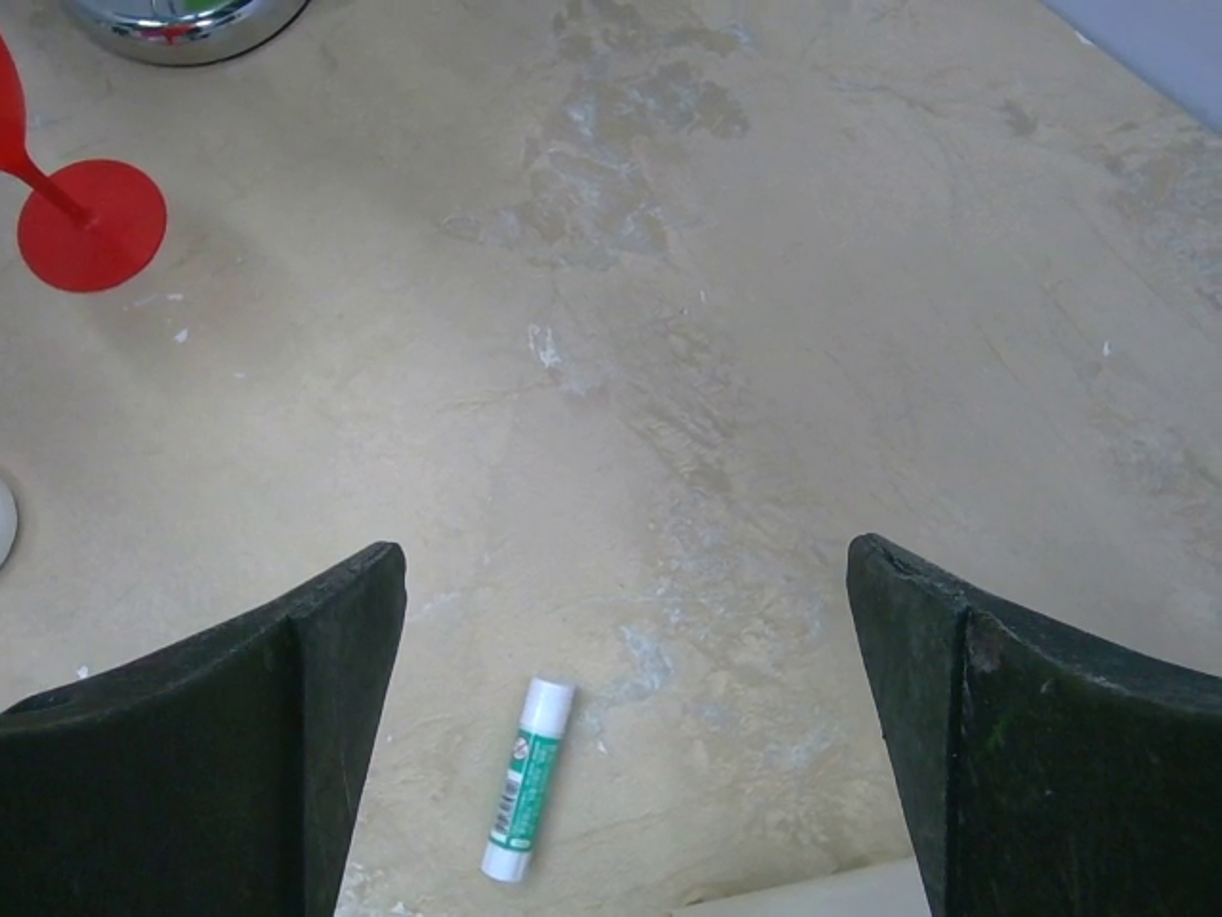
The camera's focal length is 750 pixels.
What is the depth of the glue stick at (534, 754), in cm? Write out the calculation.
Real span ≈ 8.2 cm
Edge pixels: (501, 881), (554, 682)
Span in pixels = √((554 − 501)² + (881 − 682)²) = 206 px
Distance = focal length × real span ÷ span in pixels = 750 × 8.2 ÷ 206 = 29.9 cm
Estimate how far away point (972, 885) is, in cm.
9.7
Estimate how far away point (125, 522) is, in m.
0.354
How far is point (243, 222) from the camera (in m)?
0.387
